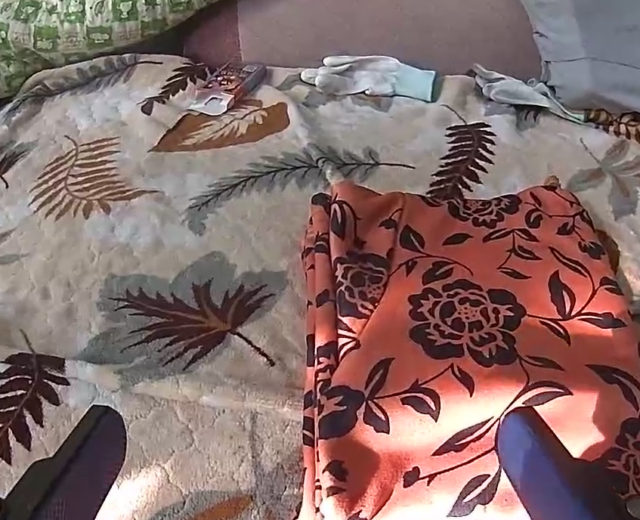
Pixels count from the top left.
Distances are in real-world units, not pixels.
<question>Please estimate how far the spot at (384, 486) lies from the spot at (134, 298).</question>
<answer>24.2 cm</answer>
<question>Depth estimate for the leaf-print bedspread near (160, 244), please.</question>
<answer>38.9 cm</answer>
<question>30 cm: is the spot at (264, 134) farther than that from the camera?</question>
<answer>yes</answer>
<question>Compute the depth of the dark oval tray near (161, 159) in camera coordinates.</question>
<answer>not in this picture</answer>
